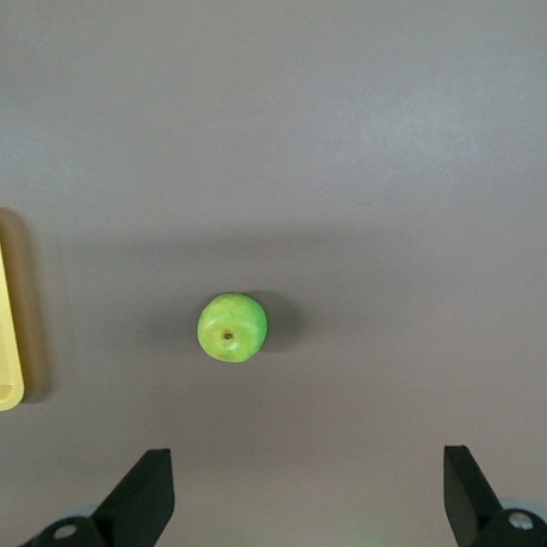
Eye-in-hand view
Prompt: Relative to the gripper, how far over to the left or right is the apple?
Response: left: 0.108 metres

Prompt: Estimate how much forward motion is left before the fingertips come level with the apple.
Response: 0.364 metres

